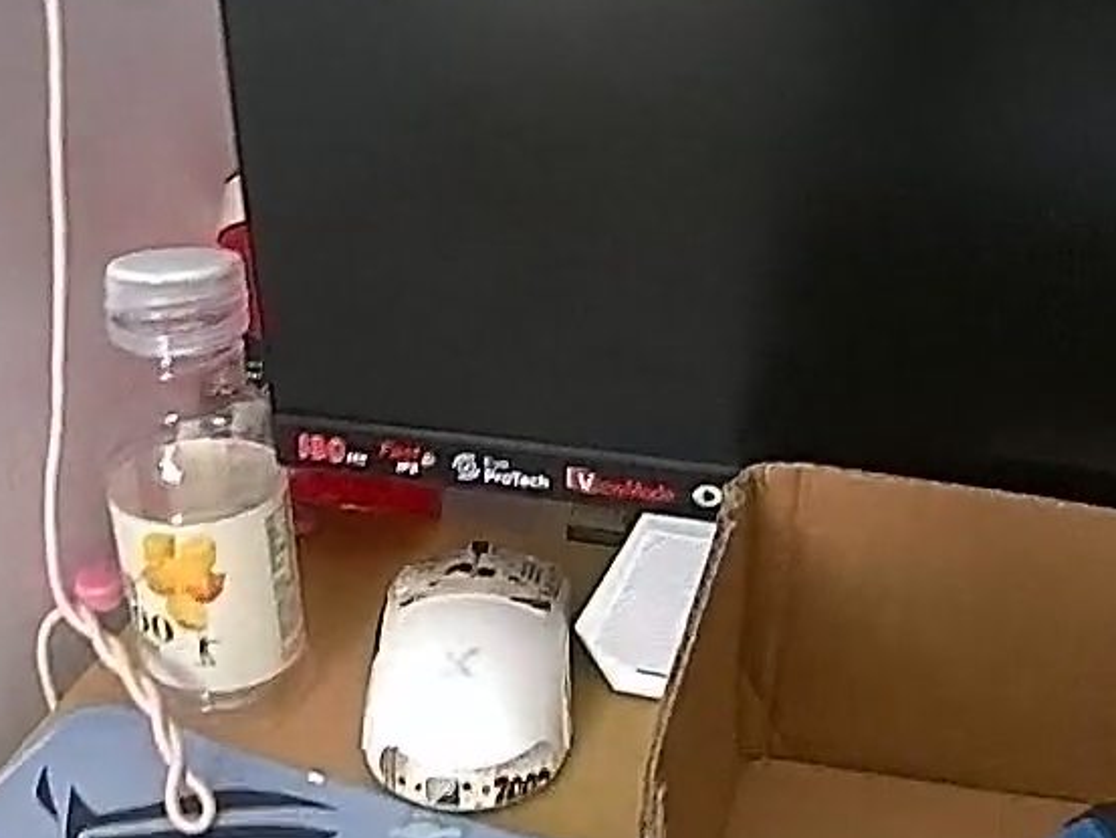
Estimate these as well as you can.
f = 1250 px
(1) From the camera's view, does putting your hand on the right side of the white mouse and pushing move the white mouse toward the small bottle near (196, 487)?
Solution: yes
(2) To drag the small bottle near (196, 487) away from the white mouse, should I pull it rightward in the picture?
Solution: no
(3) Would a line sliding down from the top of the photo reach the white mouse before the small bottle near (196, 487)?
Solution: no
